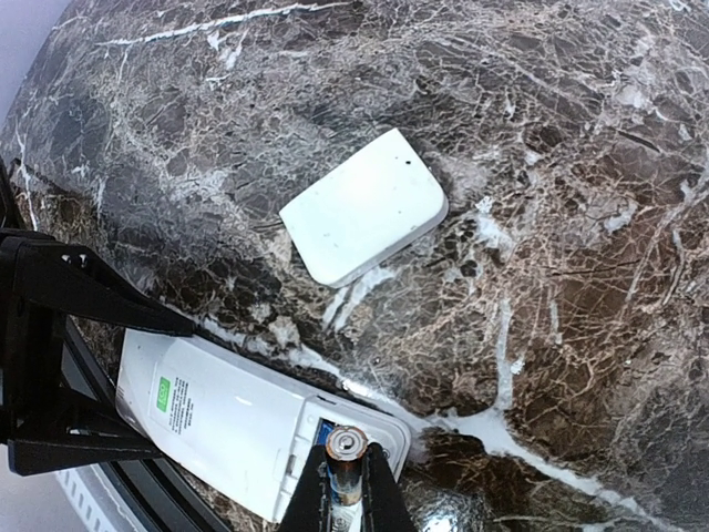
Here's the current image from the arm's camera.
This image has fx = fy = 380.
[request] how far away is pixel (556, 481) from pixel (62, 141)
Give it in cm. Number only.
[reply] 40.0
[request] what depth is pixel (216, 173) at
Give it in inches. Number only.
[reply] 6.7
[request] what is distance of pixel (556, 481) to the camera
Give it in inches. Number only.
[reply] 3.9
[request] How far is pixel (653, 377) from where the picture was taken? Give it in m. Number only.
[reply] 0.092
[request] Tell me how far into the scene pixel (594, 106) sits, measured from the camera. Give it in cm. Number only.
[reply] 11.0
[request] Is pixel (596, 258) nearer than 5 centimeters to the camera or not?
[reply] no
